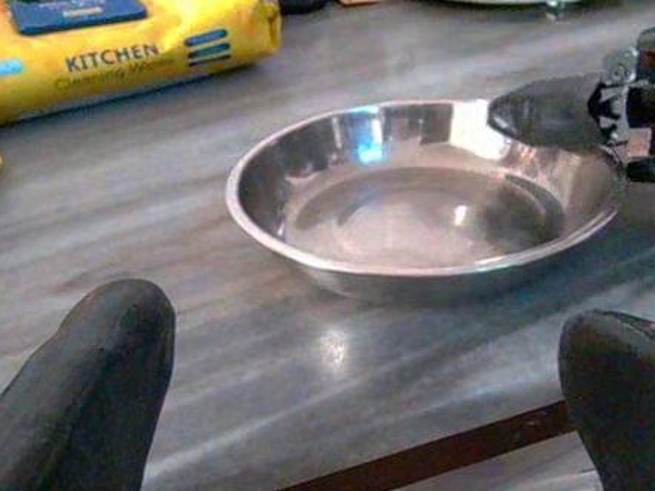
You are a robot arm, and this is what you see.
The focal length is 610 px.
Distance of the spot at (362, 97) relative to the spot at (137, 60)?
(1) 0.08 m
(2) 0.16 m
(2) 0.16 m
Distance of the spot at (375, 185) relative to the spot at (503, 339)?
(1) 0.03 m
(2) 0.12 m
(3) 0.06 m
(2) 0.12 m
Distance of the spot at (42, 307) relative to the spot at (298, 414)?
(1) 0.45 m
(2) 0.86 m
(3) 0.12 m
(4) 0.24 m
(3) 0.12 m
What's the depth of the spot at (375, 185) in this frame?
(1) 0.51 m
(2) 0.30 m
(2) 0.30 m
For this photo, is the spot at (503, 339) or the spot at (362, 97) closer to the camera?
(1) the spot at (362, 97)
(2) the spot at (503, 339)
(2) the spot at (503, 339)
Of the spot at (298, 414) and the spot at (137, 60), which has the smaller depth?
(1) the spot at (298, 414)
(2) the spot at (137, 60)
(1) the spot at (298, 414)
